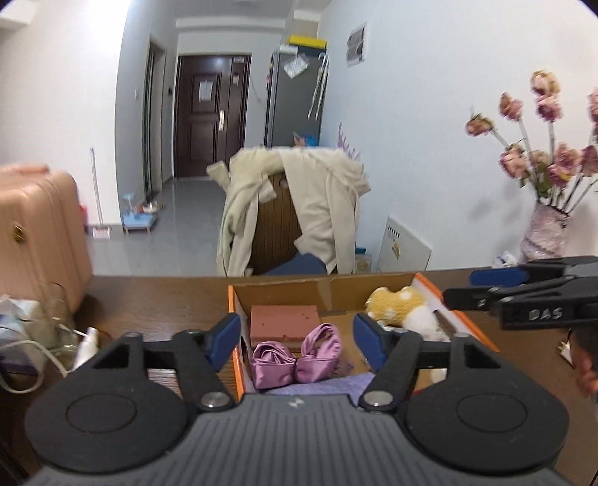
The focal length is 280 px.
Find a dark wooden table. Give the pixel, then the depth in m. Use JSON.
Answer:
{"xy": [149, 303], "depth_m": 0.435}

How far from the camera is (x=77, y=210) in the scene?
352 mm

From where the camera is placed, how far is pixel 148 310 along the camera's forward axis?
0.42m

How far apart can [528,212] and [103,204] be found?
3.02 meters

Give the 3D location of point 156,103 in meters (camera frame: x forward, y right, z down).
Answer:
(3.102, -1.953, -2.008)

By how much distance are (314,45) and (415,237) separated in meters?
2.40

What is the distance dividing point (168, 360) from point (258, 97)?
4.59 m

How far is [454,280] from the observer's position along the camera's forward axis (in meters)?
0.60

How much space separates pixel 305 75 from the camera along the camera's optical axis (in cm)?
244.3

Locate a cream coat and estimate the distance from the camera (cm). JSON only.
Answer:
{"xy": [321, 202], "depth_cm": 102.6}

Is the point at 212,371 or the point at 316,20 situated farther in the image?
the point at 316,20

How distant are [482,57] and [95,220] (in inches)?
123.13

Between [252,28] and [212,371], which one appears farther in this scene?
[252,28]

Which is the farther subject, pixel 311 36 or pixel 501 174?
pixel 311 36

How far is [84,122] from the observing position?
1776mm

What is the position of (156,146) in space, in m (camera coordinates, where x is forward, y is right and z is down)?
(3.360, -1.974, -1.443)

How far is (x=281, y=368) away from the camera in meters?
0.30

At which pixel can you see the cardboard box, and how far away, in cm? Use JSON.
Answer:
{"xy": [321, 289], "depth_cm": 43.7}

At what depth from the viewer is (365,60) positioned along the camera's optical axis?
1.62m

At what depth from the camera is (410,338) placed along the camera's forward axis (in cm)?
9.4
